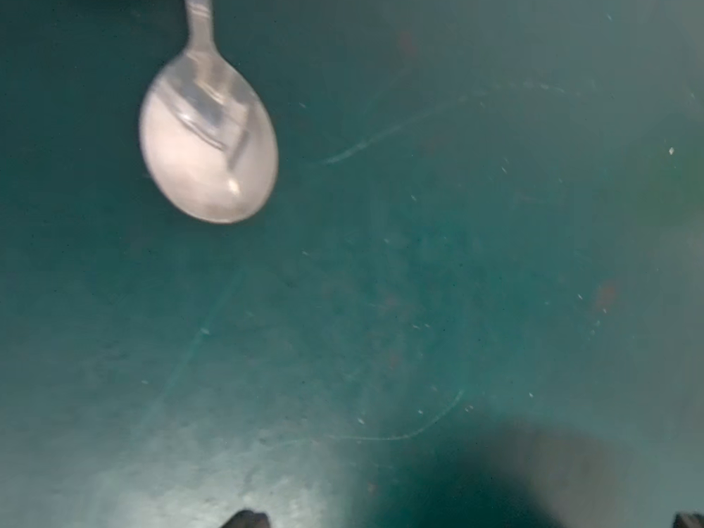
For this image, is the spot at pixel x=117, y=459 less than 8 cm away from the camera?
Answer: No.
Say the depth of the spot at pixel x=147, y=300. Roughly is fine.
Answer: Approximately 17 cm.
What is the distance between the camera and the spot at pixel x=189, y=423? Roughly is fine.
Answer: Approximately 18 cm.
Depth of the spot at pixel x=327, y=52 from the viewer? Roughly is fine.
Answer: Approximately 18 cm.
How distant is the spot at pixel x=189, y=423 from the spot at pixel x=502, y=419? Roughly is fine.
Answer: Approximately 13 cm.
